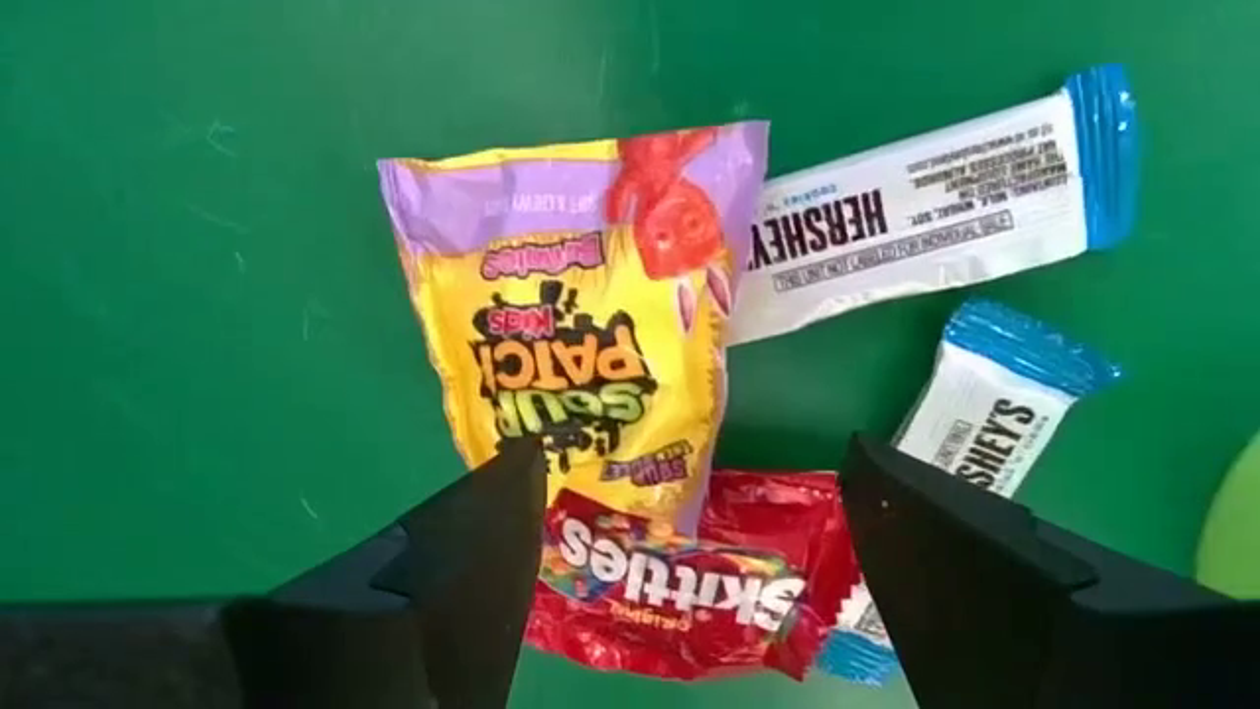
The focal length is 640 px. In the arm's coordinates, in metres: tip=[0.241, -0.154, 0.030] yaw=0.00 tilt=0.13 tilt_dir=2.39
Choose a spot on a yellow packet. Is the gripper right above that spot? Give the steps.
Yellow packet: pixel (579, 357)
Spot straight below the gripper: (704, 428)
Offset right in the picture ≈ -0.024 m
Offset up in the picture ≈ 0.014 m
Picture right, in the arm's axes = (cos(yaw), sin(yaw)) = (cos(0.00), sin(0.00)) = (1.000, 0.000)
Picture up, in the arm's axes = (-sin(yaw), cos(yaw)) = (0.000, 1.000)
Move = offset right × picture right + offset up × picture up = -0.024 × (1.000, 0.000) + 0.014 × (0.000, 1.000) = (-0.024, 0.014) m
New position = tip + move = (0.241, -0.154) + (-0.024, 0.014) = (0.217, -0.140) m
Distance to move = √((-0.024)² + 0.014²) = 0.028 m
Lined up (within 0.02 m)? 0.028 ≥ 0.02, so no
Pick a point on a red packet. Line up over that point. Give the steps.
Red packet: pixel (692, 581)
Spot straight below the gripper: (704, 428)
Offset right in the picture ≈ -0.002 m
Offset up in the picture ≈ -0.041 m
Picture right, in the arm's axes = (cos(yaw), sin(yaw)) = (cos(0.00), sin(0.00)) = (1.000, 0.000)
Picture up, in the arm's axes = (-sin(yaw), cos(yaw)) = (0.000, 1.000)
Move = offset right × picture right + offset up × picture up = -0.002 × (1.000, 0.000) + (-0.041) × (0.000, 1.000) = (-0.002, -0.041) m
New position = tip + move = (0.241, -0.154) + (-0.002, -0.041) = (0.239, -0.195) m
Distance to move = √((-0.002)² + (-0.041)²) = 0.041 m
Lined up before moving (within 0.02 m)? 0.041 ≥ 0.02, so no
